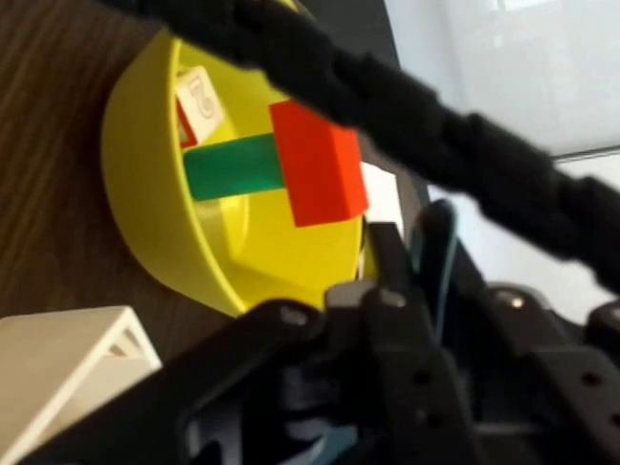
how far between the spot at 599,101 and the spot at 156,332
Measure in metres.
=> 1.680
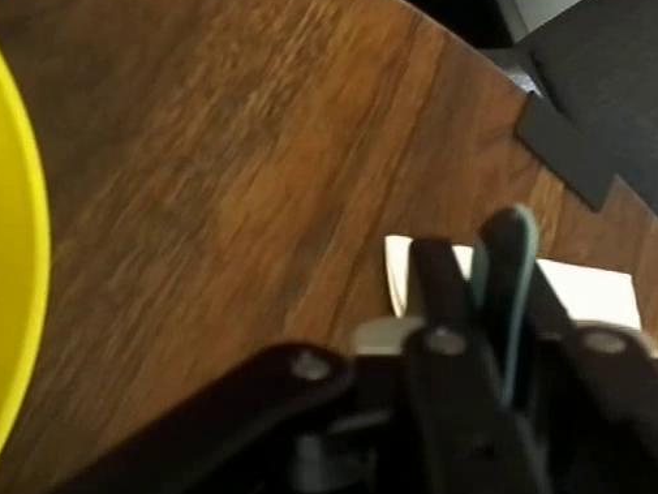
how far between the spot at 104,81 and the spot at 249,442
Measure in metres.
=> 0.198
